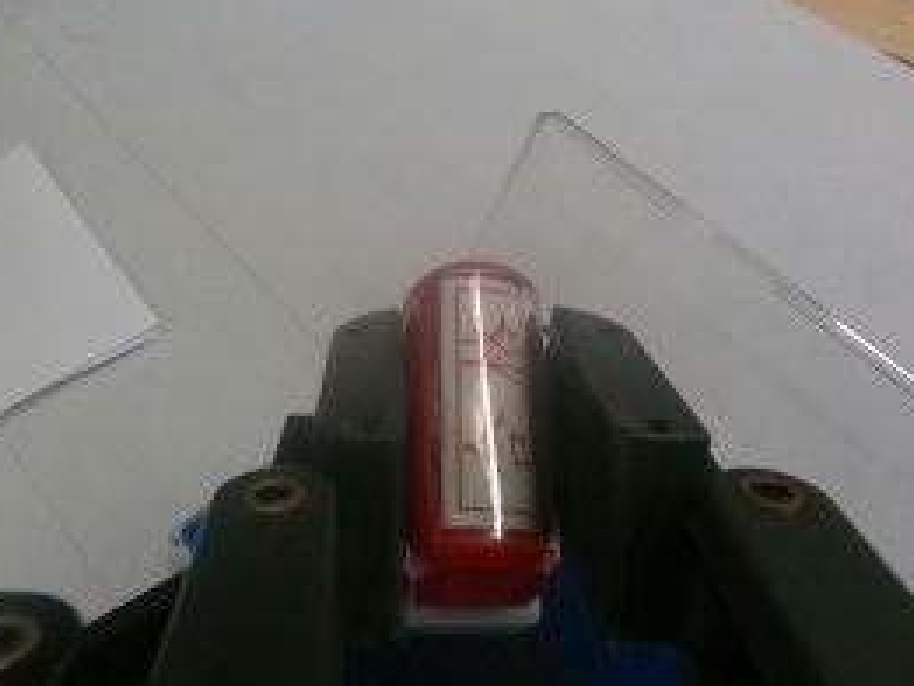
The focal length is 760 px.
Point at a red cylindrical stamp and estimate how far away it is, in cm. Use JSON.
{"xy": [478, 561], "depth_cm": 8.6}
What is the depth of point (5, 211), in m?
0.270
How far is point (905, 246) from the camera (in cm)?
28.1
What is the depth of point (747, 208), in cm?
28.8
